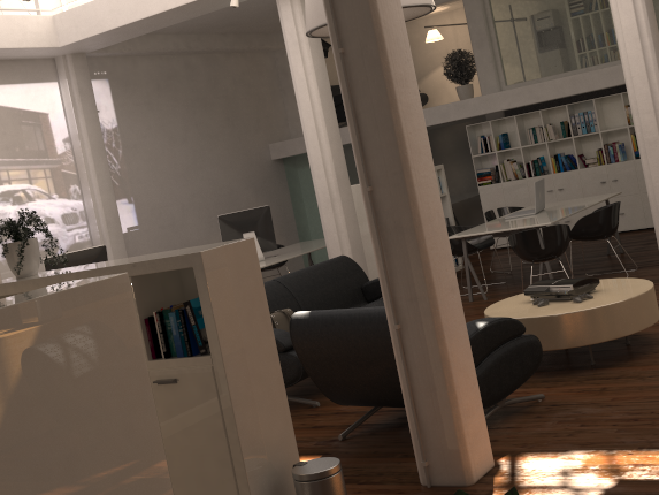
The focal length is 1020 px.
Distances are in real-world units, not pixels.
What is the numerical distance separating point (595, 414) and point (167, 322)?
3.44 meters

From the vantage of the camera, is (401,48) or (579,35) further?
(579,35)

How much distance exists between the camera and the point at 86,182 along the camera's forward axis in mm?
17279

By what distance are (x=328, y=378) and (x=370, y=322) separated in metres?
0.86

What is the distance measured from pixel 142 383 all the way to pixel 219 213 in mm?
14736

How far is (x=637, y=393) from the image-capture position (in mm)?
8227

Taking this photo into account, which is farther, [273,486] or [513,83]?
[513,83]

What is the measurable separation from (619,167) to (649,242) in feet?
6.97

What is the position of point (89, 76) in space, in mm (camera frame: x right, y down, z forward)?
(-4131, -2935, 17386)

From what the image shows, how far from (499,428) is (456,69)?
13.8m

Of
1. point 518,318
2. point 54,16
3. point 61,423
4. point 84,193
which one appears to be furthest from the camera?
point 84,193

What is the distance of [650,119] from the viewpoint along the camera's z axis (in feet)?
39.3

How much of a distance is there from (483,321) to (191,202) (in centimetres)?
1228

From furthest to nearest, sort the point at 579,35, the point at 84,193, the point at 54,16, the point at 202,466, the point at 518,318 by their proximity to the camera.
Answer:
the point at 579,35
the point at 84,193
the point at 54,16
the point at 518,318
the point at 202,466

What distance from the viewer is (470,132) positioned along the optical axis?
1990 cm

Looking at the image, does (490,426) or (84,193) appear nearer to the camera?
(490,426)

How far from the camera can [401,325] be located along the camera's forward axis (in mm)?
6940

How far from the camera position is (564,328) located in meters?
9.13

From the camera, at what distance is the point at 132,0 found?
15.1m

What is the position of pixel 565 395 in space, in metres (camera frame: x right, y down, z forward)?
(1.97, 1.23, 8.60)

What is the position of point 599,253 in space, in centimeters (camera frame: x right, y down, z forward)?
(437, 10, 1651)

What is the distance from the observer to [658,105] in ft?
39.2

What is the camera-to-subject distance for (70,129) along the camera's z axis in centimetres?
1727
